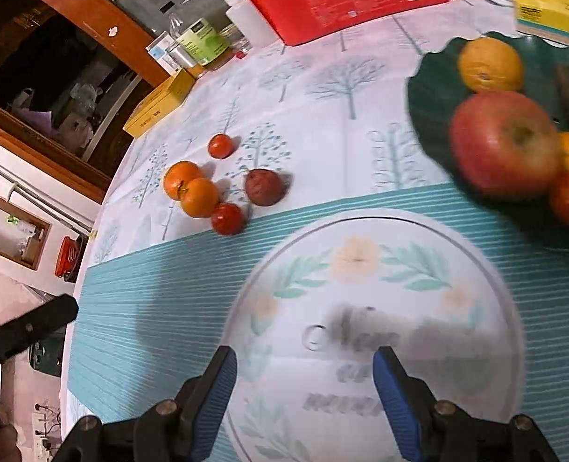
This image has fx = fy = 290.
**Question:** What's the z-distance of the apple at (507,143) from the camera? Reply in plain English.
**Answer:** It's about 9.9 cm away.

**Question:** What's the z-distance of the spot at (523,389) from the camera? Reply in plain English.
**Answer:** It's about 9.0 cm away.

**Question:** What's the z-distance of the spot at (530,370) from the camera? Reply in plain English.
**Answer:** It's about 9.3 cm away.

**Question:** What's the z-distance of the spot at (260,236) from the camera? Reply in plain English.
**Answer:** It's about 23.2 cm away.

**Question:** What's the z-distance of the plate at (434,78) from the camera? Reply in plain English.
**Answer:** It's about 19.1 cm away.

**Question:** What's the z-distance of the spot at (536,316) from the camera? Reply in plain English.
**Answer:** It's about 10.3 cm away.

